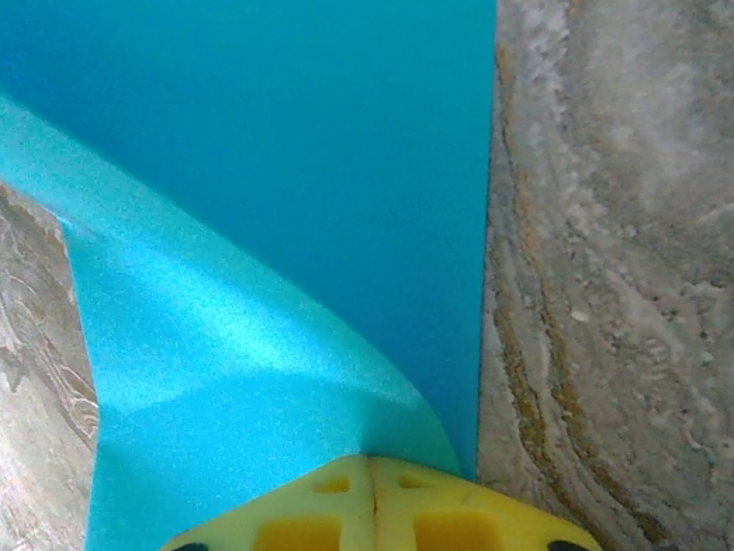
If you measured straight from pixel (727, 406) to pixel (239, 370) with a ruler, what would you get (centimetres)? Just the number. 7.7
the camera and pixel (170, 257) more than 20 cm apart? no
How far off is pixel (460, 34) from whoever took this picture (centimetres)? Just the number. 6.3
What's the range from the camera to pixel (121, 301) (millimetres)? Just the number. 118
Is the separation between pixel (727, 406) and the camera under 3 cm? no
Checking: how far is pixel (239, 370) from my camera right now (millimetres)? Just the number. 103
